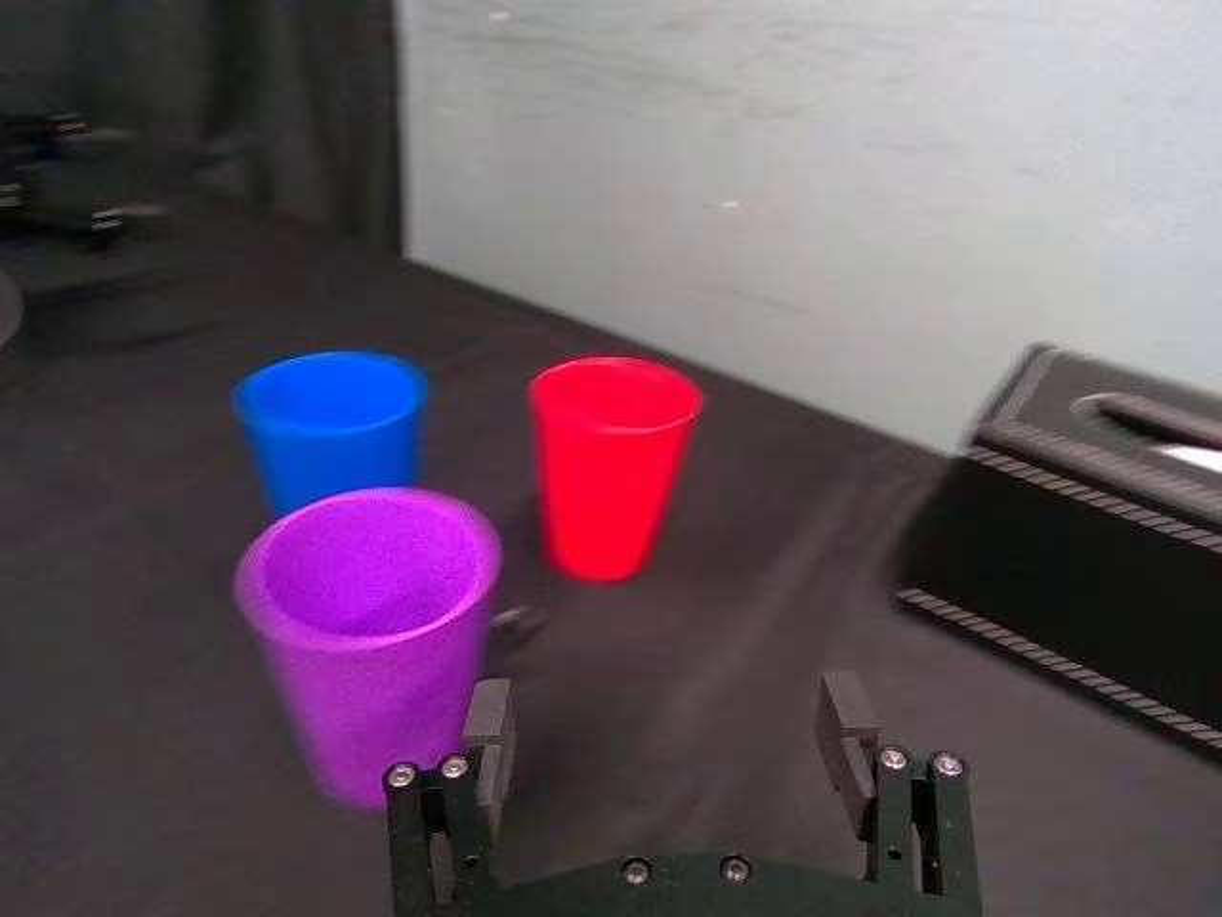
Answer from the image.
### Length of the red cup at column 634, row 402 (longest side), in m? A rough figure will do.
Approximately 0.10 metres.

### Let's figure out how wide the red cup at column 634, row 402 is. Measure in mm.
Approximately 56 millimetres.

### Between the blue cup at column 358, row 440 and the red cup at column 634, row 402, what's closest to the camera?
The blue cup.

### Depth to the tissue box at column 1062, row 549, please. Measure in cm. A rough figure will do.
Approximately 28 centimetres.

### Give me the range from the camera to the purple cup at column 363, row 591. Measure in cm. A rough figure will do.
Approximately 24 centimetres.

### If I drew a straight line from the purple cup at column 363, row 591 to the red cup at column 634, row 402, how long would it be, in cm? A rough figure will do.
Approximately 15 centimetres.

